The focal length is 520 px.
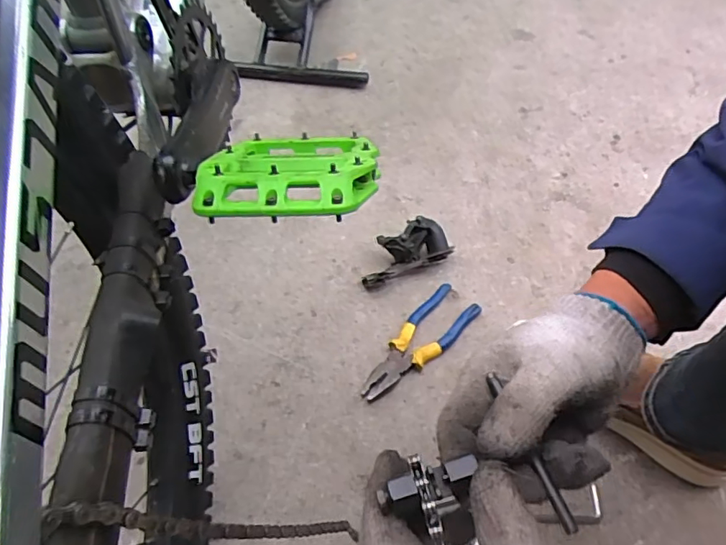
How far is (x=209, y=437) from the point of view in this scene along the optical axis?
0.523 meters

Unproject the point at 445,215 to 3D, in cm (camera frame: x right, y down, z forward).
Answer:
(12.7, -8.8, 80.8)

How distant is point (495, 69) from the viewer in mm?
988

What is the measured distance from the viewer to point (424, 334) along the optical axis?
2.276 ft

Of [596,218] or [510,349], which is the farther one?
[596,218]

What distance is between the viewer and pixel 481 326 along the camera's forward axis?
2.279 feet

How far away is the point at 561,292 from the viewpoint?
72.7 cm

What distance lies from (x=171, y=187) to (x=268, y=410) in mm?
384

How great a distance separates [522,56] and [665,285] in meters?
0.810

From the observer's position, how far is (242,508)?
1.837 feet

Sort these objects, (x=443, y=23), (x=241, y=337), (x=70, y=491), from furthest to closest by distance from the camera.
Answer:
1. (x=443, y=23)
2. (x=241, y=337)
3. (x=70, y=491)

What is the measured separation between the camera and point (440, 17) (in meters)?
1.110

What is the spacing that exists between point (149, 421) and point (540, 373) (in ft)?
0.721

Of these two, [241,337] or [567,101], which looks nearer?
[241,337]

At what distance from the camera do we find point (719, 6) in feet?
3.628

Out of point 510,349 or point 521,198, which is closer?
point 510,349

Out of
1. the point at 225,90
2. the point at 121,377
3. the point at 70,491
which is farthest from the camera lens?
the point at 225,90

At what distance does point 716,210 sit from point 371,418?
41.5 centimetres

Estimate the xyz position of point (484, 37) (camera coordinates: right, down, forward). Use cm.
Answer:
(24.5, -47.1, 105.1)

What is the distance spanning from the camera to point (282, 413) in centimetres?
62.5

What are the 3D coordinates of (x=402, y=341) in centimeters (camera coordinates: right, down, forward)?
(4.9, 8.7, 65.9)

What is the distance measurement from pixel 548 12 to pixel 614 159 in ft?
1.407

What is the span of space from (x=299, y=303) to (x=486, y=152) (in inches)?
16.12
